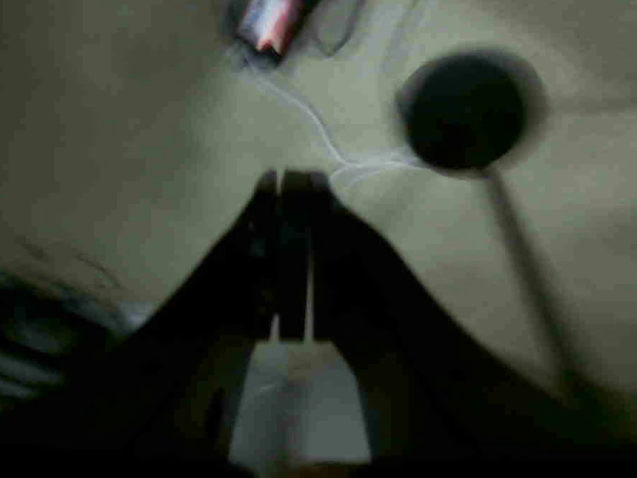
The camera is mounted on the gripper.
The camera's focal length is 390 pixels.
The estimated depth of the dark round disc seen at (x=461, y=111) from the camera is 650 mm.
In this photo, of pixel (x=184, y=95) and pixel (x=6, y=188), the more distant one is pixel (x=6, y=188).
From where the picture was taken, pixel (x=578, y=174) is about 723 mm away.
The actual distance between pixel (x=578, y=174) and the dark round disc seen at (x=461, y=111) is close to 262 mm.
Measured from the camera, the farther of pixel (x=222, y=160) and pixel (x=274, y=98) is pixel (x=222, y=160).
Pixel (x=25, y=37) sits 704 mm from the camera.
